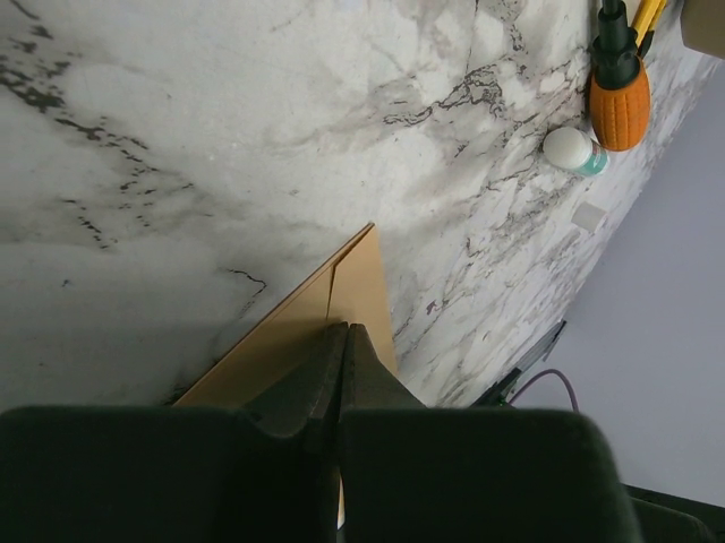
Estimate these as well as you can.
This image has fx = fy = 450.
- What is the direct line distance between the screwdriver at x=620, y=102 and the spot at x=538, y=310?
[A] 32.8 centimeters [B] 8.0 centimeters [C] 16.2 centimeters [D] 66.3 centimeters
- [A]
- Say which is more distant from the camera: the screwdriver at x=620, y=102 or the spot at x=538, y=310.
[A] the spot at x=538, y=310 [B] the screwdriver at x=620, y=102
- [A]
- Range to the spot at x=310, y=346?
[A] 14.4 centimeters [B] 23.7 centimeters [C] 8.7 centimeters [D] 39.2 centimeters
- [A]
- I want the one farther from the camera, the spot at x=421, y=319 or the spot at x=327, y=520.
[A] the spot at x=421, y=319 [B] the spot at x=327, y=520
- [A]
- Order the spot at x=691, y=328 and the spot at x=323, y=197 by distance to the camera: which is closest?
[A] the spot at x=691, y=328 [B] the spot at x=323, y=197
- [B]
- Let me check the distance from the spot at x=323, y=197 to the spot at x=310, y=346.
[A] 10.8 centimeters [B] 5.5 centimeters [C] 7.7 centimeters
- [B]
